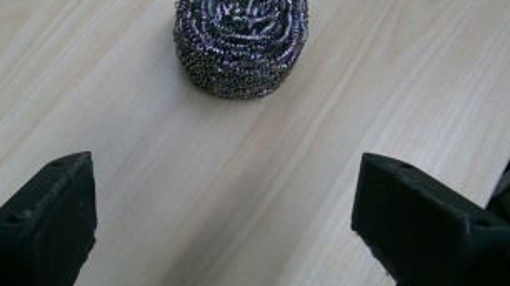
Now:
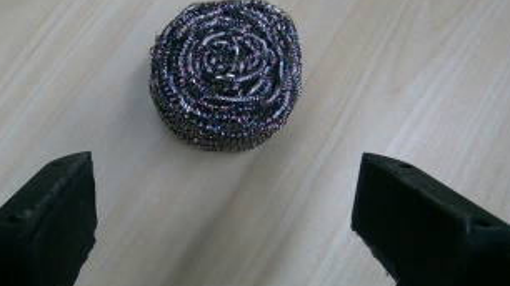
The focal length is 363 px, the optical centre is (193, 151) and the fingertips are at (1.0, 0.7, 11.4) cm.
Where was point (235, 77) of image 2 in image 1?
[250, 19]
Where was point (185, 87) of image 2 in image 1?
[206, 27]
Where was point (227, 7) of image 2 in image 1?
out of view
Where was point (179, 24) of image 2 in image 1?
out of view
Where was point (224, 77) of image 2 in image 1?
[241, 18]
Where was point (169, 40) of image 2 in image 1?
out of view
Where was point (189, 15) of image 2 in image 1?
out of view
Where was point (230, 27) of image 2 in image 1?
out of view
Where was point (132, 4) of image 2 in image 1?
out of view
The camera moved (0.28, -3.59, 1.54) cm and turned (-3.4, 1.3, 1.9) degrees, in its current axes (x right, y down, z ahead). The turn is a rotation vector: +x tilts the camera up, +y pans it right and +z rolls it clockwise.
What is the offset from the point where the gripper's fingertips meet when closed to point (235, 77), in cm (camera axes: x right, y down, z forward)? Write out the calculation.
Match in image 1: (250, 19)
Lens distortion: small
Corrected for the turn = (250, 19) rotated by (3.4, -1.3, -1.9) degrees = (238, -7)
Parallax in y = -7 − 77 = -84 px
Pixels from centre = -7 − 151 = -158 px
Depth = (focal length × move down − pixels from centre × move ahead) / parallax = (363 × (-3.59) − (-158) × 1.54) / (-84) = (-1303.17 − (-243.32)) / (-84) = -1059.85 / (-84) = 12.6 cm
Right of the camera = (x − centre x) × depth / focal length = (235 − 193) × 12.6 / 363 = 1.5 cm
Down from the camera = (y − centre y) × depth / focal length = (77 − 151) × 12.6 / 363 = -2.6 cm
Offset = (right, down, depth) − fingertips = (1.5, -2.6, 12.6) − (1.0, 0.7, 11.4) = (0.5, -3.3, 1.2) cm
Between the fingers? no
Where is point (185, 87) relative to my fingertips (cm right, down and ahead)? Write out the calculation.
Match in image 1: (206, 27)
Lens distortion: small
Corrected for the turn = (206, 27) rotated by (3.4, -1.3, -1.9) degrees = (193, 2)
Parallax in y = 2 − 87 = -85 px
Pixels from centre = 2 − 151 = -149 px
Depth = (focal length × move down − pixels from centre × move ahead) / parallax = (363 × (-3.59) − (-149) × 1.54) / (-85) = (-1303.17 − (-229.46)) / (-85) = -1073.71 / (-85) = 12.6 cm
Right of the camera = (x − centre x) × depth / focal length = (185 − 193) × 12.6 / 363 = -0.3 cm
Down from the camera = (y − centre y) × depth / focal length = (87 − 151) × 12.6 / 363 = -2.2 cm
Offset = (right, down, depth) − fingertips = (-0.3, -2.2, 12.6) − (1.0, 0.7, 11.4) = (-1.3, -2.9, 1.2) cm
Between the fingers? no
